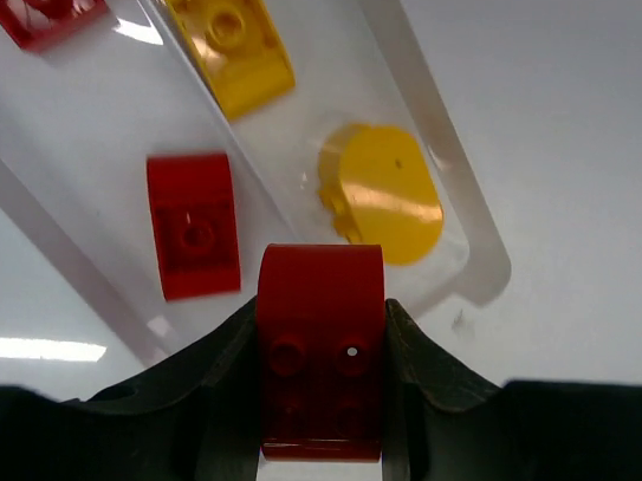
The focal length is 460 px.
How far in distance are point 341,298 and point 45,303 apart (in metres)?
0.145

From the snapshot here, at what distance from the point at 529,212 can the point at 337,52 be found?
0.137 m

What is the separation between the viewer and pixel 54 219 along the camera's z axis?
0.187 metres

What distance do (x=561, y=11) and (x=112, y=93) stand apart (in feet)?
0.694

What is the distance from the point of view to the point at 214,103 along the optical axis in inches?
7.39

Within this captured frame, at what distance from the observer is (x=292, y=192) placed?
0.687 feet

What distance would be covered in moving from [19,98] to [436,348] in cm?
17.2

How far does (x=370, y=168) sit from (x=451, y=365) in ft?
0.360

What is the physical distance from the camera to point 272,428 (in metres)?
0.117

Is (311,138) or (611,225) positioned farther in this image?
(611,225)

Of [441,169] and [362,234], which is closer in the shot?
[362,234]

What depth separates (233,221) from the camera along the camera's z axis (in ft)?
0.605

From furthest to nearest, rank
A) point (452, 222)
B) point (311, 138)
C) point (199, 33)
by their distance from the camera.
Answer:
point (452, 222) → point (311, 138) → point (199, 33)

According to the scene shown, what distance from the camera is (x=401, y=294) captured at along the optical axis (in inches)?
9.43

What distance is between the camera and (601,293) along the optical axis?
0.284m

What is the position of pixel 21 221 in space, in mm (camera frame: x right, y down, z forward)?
(-117, -7, 184)

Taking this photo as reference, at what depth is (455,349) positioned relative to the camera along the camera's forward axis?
0.264 metres

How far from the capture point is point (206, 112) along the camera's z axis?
0.628 ft

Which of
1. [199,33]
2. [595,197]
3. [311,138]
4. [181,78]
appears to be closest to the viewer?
[199,33]

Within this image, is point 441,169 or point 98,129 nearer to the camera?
point 98,129

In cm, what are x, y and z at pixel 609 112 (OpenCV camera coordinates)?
(15.9, -7.1, 24.9)

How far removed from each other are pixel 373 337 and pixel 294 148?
0.115 meters

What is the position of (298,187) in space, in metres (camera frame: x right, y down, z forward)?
(-0.010, -0.024, 0.210)
